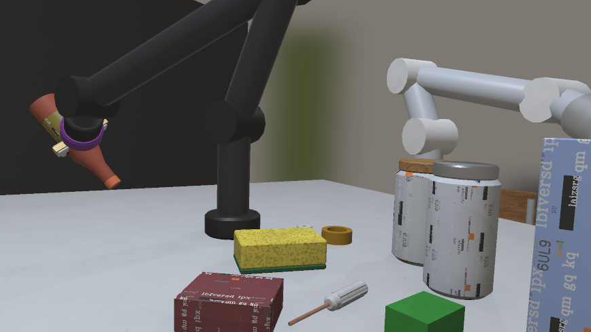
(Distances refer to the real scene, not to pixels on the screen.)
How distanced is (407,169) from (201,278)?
1.006 feet

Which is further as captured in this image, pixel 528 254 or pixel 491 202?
pixel 528 254

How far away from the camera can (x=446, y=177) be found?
0.457m

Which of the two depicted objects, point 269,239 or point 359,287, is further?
point 269,239

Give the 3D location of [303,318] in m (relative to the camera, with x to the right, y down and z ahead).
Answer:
(0.007, 0.139, 0.383)

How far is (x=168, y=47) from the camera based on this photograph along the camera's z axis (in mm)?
651

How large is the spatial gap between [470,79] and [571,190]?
0.420m

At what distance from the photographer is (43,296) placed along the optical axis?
433 mm

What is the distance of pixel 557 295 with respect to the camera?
308 millimetres

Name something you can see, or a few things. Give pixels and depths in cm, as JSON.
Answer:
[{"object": "sponge", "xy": [279, 250], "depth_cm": 52.2}, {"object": "screwdriver", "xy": [338, 299], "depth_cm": 41.7}, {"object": "jar", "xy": [461, 229], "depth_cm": 44.6}, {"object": "box", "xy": [229, 305], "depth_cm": 35.9}]

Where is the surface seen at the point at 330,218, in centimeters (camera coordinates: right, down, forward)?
(7.0, 10.5, 84.0)

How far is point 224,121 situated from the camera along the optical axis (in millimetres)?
651

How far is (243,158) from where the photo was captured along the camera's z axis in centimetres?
67.5

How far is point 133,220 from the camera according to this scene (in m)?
0.771

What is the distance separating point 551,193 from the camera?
12.06 inches

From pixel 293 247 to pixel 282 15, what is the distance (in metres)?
0.335

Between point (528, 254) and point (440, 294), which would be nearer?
point (440, 294)

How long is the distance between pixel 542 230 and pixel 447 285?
169mm
